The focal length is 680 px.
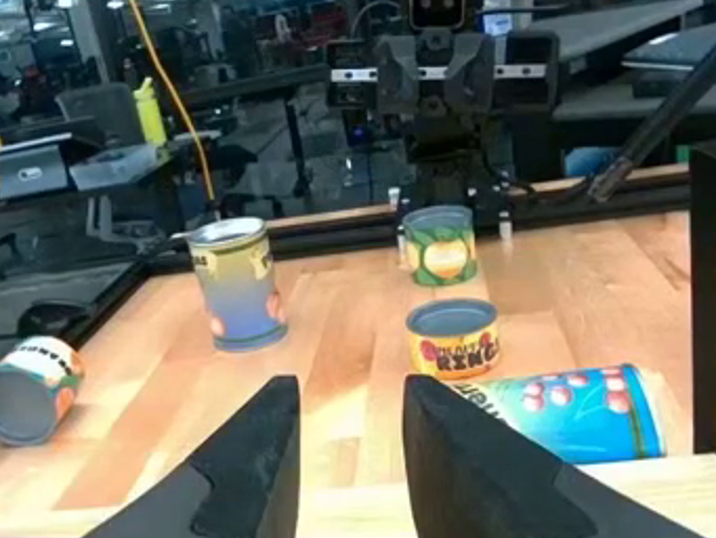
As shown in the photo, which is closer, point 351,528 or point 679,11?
point 351,528

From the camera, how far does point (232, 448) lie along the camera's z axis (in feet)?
0.250

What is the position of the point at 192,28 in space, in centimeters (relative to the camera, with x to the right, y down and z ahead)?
(-84.1, -121.0, 337.3)

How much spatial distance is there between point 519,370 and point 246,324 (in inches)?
8.81

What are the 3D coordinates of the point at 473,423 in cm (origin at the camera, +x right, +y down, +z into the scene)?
(1.4, 2.0, 8.8)

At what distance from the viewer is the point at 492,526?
2.81 inches

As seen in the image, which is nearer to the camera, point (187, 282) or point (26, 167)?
point (187, 282)

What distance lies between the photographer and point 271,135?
3.581m

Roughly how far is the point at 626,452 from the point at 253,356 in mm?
323

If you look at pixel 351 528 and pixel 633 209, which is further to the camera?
pixel 633 209

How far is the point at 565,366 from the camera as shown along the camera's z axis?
0.474 meters

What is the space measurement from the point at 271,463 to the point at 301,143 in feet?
11.869

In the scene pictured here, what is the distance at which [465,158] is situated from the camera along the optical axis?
73.9 centimetres

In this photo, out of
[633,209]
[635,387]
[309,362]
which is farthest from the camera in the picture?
[633,209]

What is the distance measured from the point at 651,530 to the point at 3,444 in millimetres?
520

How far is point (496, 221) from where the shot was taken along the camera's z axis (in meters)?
0.738

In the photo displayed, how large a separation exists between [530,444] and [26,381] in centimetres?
46.1

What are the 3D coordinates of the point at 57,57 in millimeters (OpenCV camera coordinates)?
(-1516, -1065, 3297)

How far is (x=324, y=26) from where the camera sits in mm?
3413

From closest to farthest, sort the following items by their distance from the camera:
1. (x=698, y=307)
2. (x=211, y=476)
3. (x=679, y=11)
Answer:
(x=211, y=476), (x=698, y=307), (x=679, y=11)

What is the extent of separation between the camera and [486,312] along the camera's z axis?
0.492 m

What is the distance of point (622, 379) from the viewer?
0.329m

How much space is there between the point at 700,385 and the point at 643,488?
4.8cm
